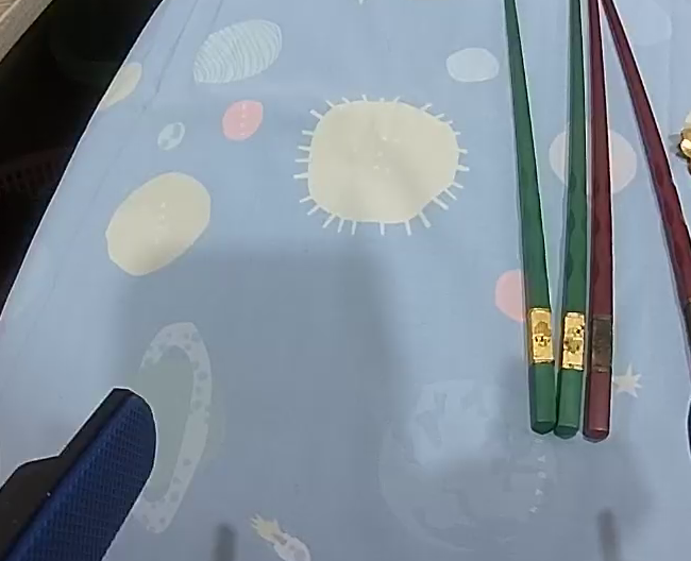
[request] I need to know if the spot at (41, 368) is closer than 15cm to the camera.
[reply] Nope.
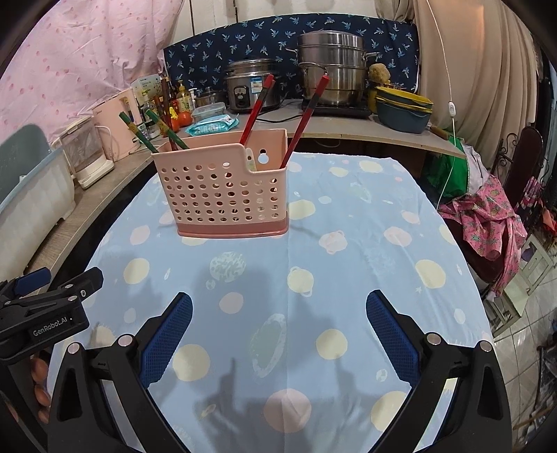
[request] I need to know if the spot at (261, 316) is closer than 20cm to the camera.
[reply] Nope.
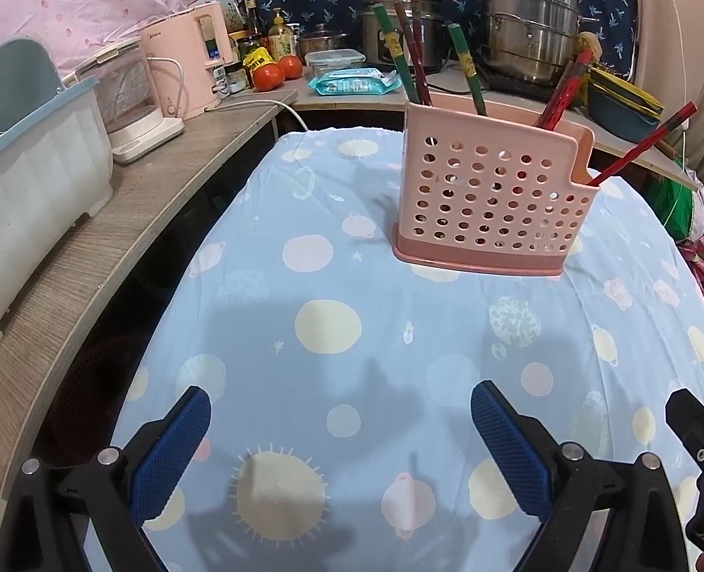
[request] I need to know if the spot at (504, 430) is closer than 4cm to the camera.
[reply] Nope.
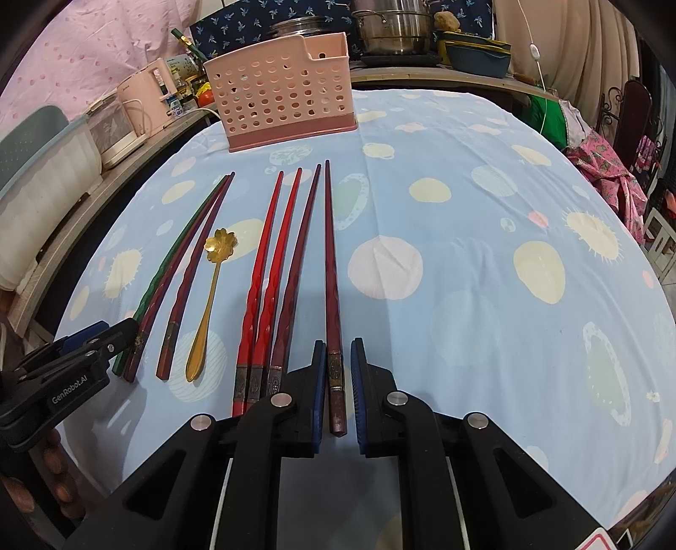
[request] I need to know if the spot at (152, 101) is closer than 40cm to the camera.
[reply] Nope.
